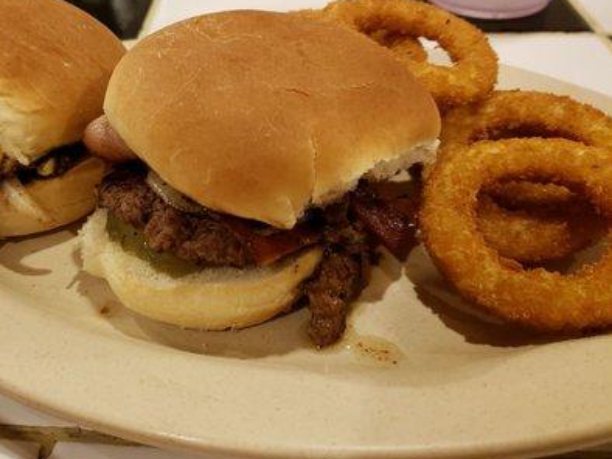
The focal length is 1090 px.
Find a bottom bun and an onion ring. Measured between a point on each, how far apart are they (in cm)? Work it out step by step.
Bottom bun: pixel (191, 288), depth ≈ 32.4 cm
Onion ring: pixel (505, 273), depth ≈ 31.6 cm
Gap across the image ≈ 9.2 cm
Depth gap = 32.4 − 31.6 = 0.8 cm
Distance = √(gap across the image² + depth gap²) = √(9.2² + 0.8²) = 9.2 cm
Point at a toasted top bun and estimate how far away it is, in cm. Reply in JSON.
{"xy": [266, 111], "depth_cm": 31.3}
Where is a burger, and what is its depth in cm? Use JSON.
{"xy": [253, 170], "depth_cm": 30.6}
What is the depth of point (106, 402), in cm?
28.4
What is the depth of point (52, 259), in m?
0.367
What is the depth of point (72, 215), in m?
0.374
